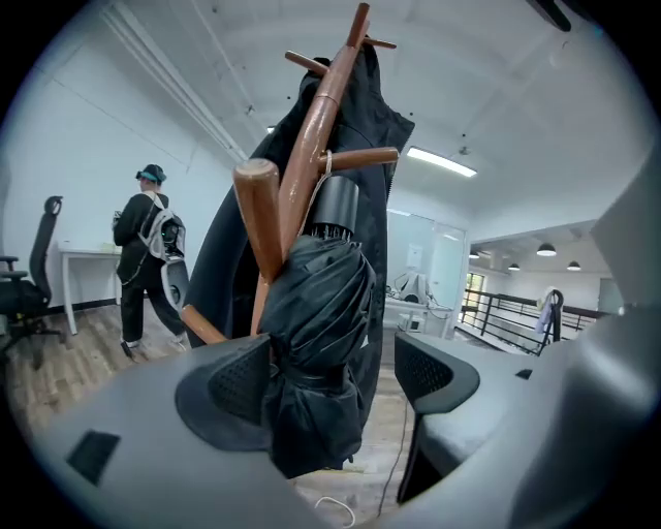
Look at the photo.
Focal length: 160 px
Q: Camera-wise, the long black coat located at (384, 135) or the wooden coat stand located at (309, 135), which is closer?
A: Closer: the wooden coat stand
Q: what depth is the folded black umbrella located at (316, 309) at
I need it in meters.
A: I'd say 0.100 meters.
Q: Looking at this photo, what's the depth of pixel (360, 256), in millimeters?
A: Roughly 112 millimeters from the viewpoint.
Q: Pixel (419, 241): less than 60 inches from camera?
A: no
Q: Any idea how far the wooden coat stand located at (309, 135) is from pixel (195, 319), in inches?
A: It comes to 8.5 inches.
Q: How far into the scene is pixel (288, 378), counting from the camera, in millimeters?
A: About 98 millimeters from the camera.
